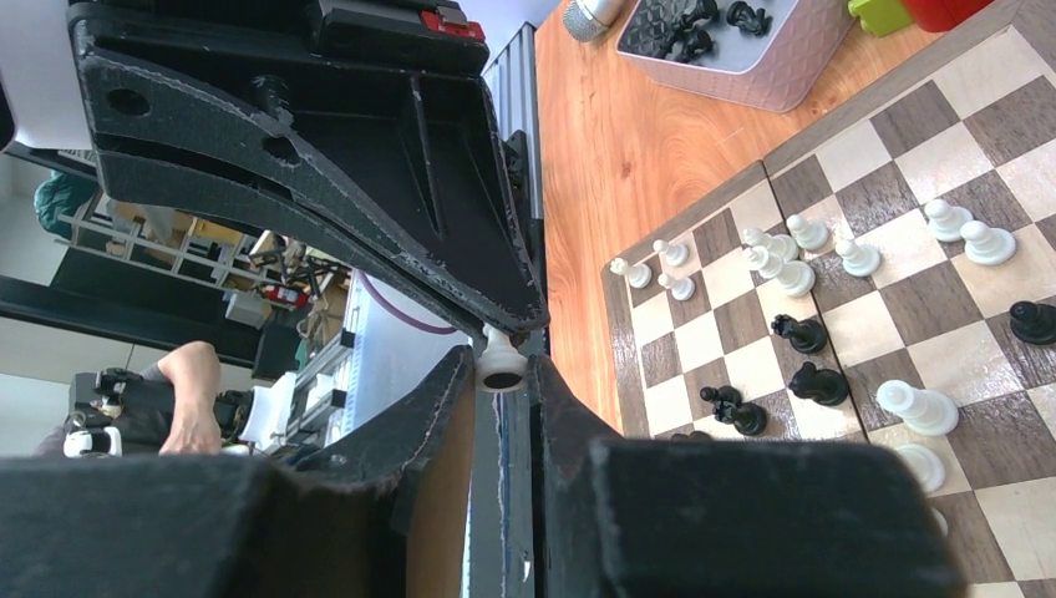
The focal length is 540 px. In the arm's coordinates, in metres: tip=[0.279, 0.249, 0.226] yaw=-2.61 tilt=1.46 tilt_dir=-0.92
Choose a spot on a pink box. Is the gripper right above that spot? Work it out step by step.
Pink box: pixel (749, 75)
Going straight down, the gripper lands at: (501, 360)
Offset right in the image ≈ 0.034 m
Offset up in the image ≈ 0.226 m
Image right, in the arm's axes = (cos(yaw), sin(yaw)) = (cos(-2.61), sin(-2.61)) = (-0.862, -0.507)
Image up, in the arm's axes = (-sin(yaw), cos(yaw)) = (0.507, -0.862)
Move = offset right * image right + offset up * image up = 0.034 * (-0.862, -0.507) + 0.226 * (0.507, -0.862) = (0.085, -0.212) m
New position = tip + move = (0.279, 0.249) + (0.085, -0.212) = (0.364, 0.037) m
Length of the move = sqrt(0.085^2 + (-0.212)^2) = 0.228 m
Lined up (within 0.02 m)? 0.228 >= 0.02, so no
